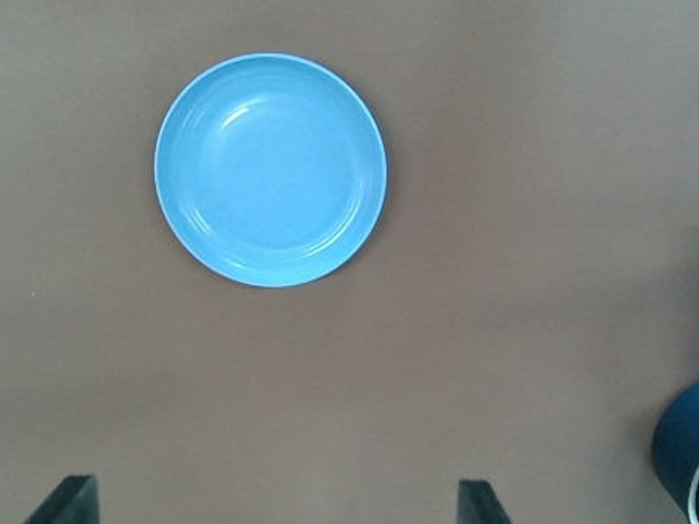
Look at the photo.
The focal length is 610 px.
- From where the camera stands, is point (613,504) or the blue plate near (270,171) closer?
- The blue plate near (270,171).
- Estimate the camera's range to point (43,426). A rough figure will do.
- Around 24 inches.
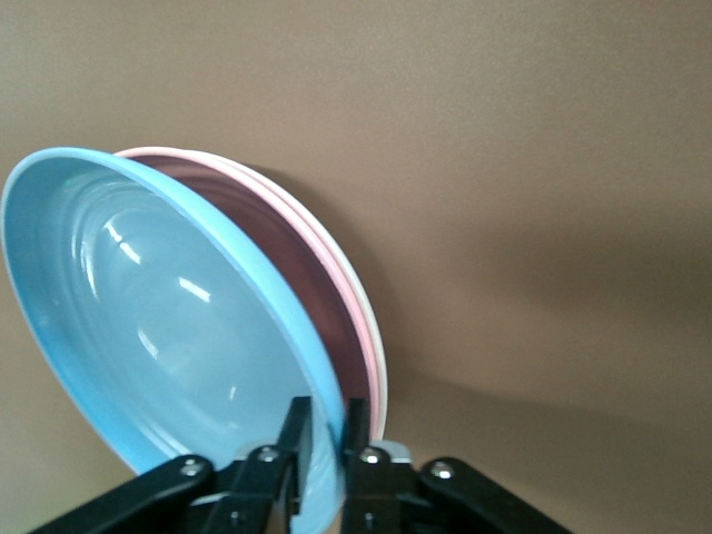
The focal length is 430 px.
- From where the camera stands, is point (674,462) or point (167,105) closer?
- Point (674,462).
- Estimate the camera's range to the pink plate near (334,284). A rough figure will do.
- Around 7 inches.
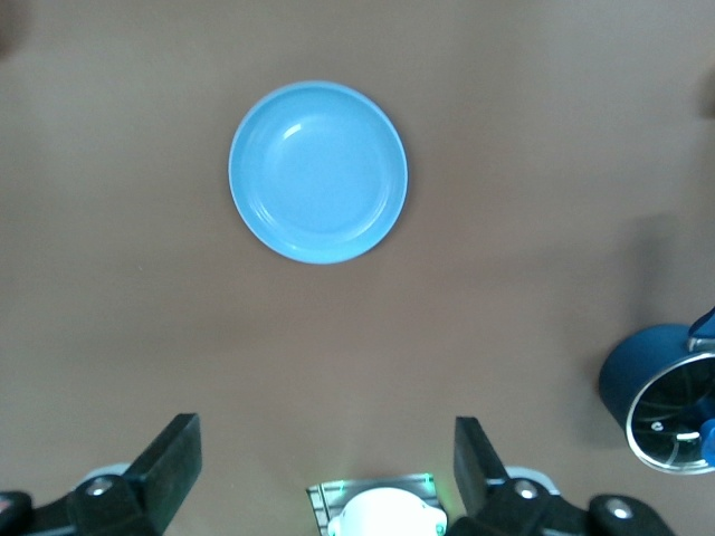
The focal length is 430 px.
- Estimate the camera's range to point (88,460). A rough figure will do.
- Around 26 inches.
